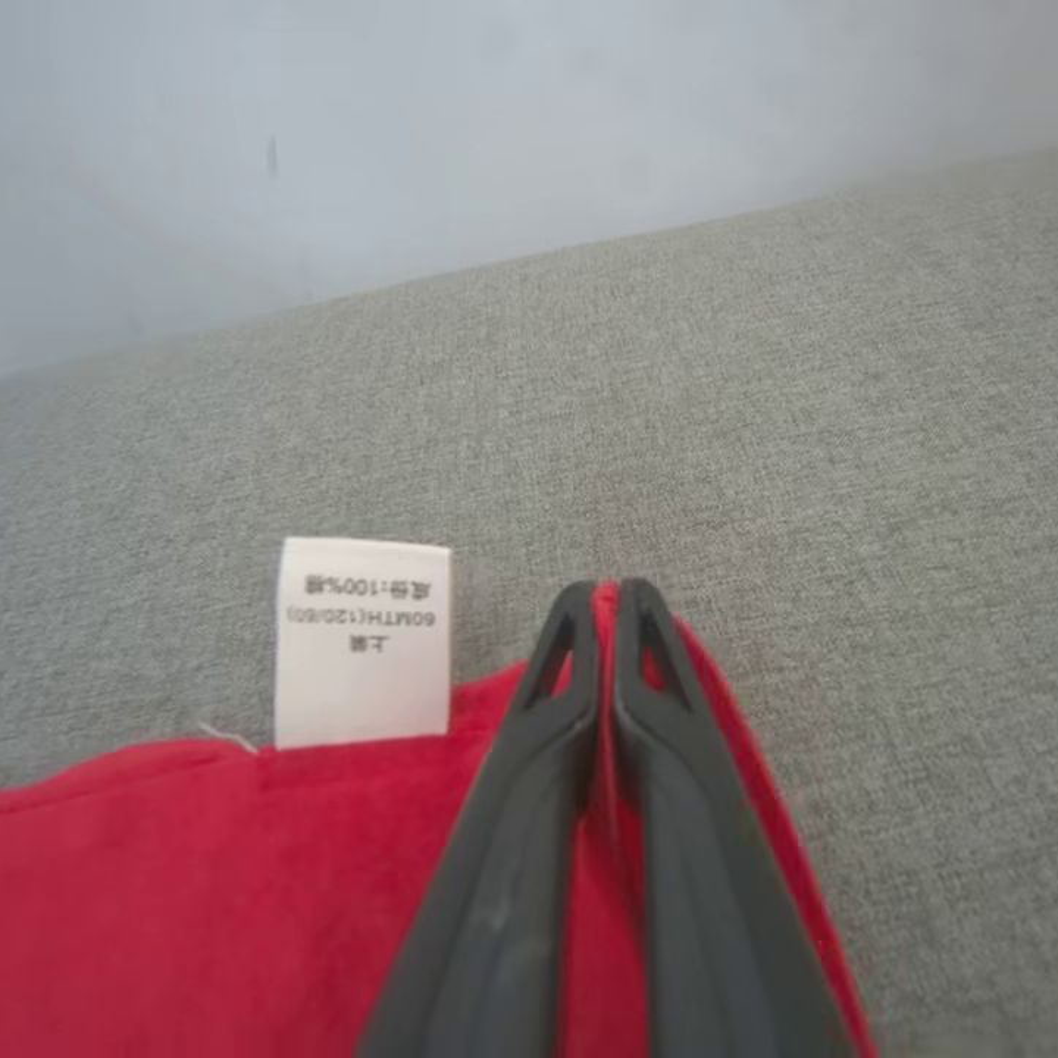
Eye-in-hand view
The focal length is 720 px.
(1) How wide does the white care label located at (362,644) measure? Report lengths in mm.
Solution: approx. 23mm
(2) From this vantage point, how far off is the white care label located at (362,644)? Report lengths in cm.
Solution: approx. 10.2cm
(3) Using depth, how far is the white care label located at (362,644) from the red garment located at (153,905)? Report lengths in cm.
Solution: approx. 5.0cm
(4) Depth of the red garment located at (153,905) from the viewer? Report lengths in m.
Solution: approx. 0.103m
